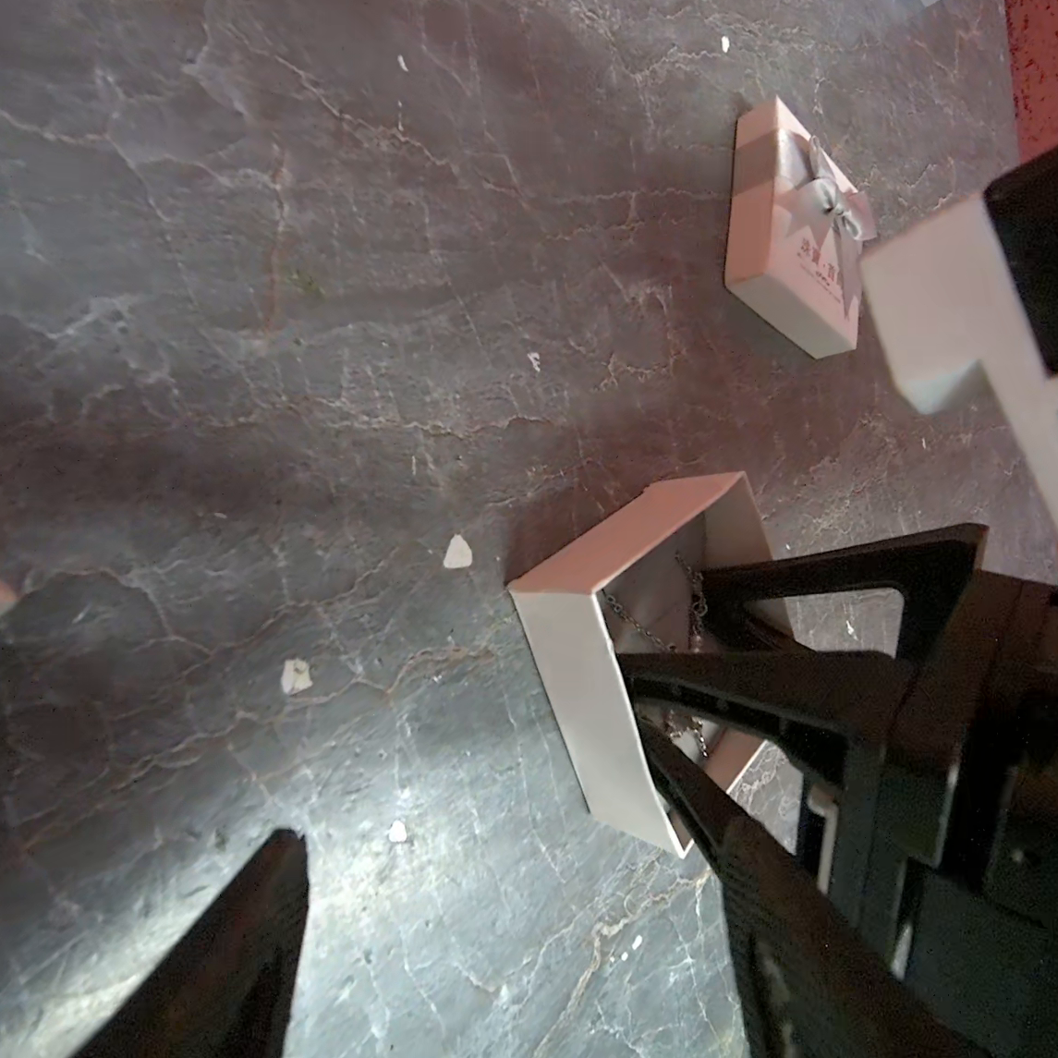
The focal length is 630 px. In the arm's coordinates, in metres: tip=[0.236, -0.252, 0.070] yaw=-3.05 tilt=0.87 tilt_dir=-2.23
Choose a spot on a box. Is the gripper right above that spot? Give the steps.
Box: pixel (791, 249)
Where the gripper would land: (351, 767)
Gap right in the picture ≈ 0.164 m
Gap up in the picture ≈ 0.161 m
Picture right, in the arm's axes = (cos(yaw), sin(yaw)) = (cos(-3.05), sin(-3.05)) = (-0.996, -0.091)
Picture up, in the arm's axes = (-sin(yaw), cos(yaw)) = (0.091, -0.996)
Move = gap right · picture right + gap up · picture up = 0.164 · (-0.996, -0.091) + 0.161 · (0.091, -0.996) = (-0.149, -0.175) m
New position = tip + move = (0.236, -0.252) + (-0.149, -0.175) = (0.087, -0.427) m
Length of the move = √((-0.149)² + (-0.175)²) = 0.230 m
Lined up (within 0.02 m)? 0.230 ≥ 0.02, so no
